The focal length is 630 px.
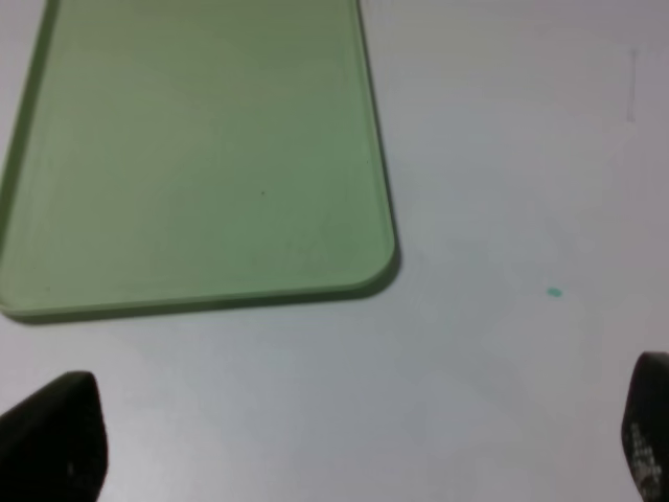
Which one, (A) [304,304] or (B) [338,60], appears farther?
(B) [338,60]

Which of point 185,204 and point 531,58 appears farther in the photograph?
point 531,58

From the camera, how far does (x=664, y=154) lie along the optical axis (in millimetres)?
464

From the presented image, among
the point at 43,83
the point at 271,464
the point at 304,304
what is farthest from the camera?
the point at 43,83

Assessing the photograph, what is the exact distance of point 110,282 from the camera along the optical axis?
406mm

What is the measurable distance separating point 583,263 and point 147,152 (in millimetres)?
312

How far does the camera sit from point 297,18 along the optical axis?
1.796ft

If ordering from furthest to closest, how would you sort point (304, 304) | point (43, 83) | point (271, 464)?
point (43, 83), point (304, 304), point (271, 464)

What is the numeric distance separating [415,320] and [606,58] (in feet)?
0.96

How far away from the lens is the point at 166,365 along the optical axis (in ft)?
1.24

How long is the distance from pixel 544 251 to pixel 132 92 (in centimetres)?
33.0

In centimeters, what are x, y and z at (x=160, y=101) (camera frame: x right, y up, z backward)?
(-13.3, 11.4, -49.4)

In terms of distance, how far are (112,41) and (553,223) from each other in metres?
0.38

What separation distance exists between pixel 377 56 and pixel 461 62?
0.223 ft

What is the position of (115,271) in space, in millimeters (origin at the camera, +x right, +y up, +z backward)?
(-140, -14, -411)

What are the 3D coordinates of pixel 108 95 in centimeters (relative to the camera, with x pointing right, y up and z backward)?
(-17.5, 11.9, -49.8)

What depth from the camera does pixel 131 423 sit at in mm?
359

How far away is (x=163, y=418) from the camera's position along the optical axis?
360mm

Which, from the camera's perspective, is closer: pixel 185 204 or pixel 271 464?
pixel 271 464

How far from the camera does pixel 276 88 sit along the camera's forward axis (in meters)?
0.50

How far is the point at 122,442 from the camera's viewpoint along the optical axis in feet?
1.16

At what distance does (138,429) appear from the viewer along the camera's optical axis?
0.36 metres

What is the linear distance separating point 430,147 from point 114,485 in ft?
1.00
